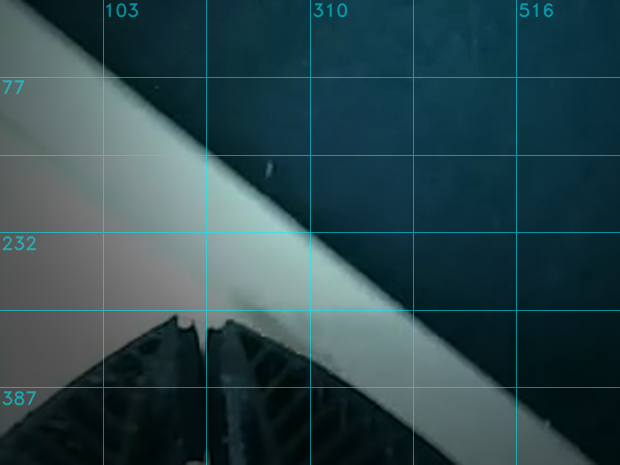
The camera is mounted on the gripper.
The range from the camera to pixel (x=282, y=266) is 13.4 cm.
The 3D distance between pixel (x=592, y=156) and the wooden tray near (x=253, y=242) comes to 4.7 cm.
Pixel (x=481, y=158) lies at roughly 13.4 cm from the camera.
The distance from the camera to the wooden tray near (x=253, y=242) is 13.3 cm.
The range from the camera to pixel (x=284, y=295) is 13.5 cm.
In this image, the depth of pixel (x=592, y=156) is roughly 13.5 cm.
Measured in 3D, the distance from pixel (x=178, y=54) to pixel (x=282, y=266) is 3.1 cm.
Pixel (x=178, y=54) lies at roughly 12.8 cm from the camera.
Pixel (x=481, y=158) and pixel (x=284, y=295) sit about 3.2 cm from each other.
